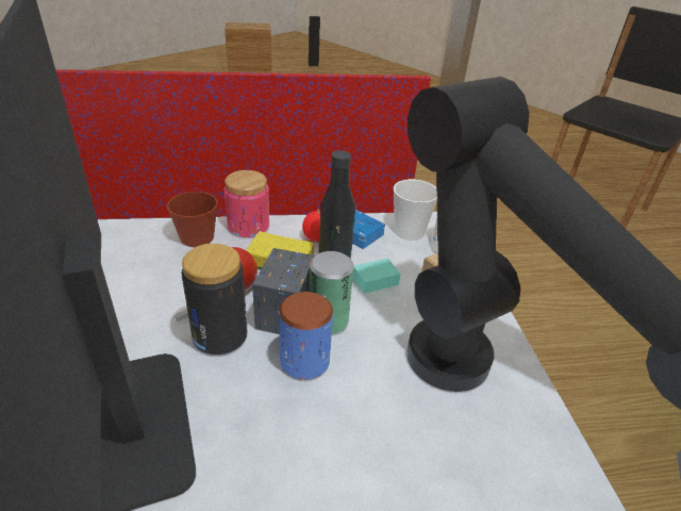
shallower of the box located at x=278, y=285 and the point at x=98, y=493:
the point at x=98, y=493
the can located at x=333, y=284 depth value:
73.1 cm
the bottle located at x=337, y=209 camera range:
82.2 cm
